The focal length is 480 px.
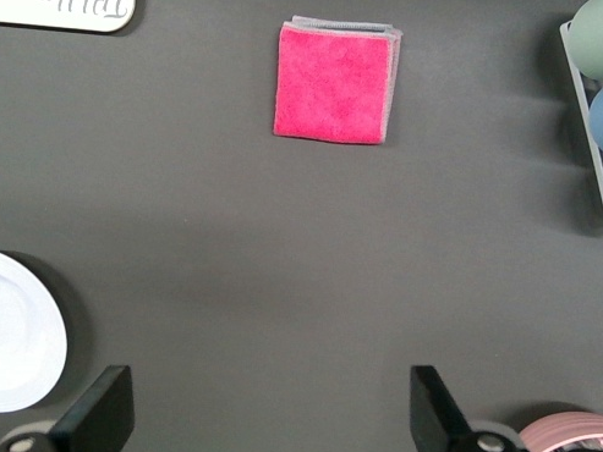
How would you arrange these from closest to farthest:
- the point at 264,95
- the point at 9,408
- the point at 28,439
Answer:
1. the point at 28,439
2. the point at 264,95
3. the point at 9,408

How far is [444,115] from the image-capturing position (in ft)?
1.648

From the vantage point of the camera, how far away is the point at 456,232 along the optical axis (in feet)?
1.738

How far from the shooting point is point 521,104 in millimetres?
493

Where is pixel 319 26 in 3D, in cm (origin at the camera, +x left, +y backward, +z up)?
(-1.9, -48.6, 20.8)

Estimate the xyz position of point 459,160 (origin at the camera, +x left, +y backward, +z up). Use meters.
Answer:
(-0.170, -0.512, 0.071)

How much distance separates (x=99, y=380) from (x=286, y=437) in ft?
1.698

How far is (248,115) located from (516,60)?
28.6cm

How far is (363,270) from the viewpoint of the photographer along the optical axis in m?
0.548

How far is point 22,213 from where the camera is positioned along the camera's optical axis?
0.571 m

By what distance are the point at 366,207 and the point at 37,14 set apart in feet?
1.398

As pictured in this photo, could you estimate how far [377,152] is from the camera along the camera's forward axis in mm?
517

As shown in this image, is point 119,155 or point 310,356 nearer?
point 119,155

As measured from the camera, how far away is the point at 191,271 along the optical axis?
56.7 centimetres

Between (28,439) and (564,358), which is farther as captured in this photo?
(564,358)

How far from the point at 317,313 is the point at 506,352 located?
22.5 centimetres

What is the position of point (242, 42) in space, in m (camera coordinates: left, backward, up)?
(0.063, -0.503, 0.198)

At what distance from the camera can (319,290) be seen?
0.558m

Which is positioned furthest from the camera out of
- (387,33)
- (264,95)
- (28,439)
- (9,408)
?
(9,408)

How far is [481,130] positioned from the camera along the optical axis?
50.3 centimetres

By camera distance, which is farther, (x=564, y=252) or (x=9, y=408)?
(x=9, y=408)

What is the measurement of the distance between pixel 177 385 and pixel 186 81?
375 millimetres

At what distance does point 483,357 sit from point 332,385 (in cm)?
18.3
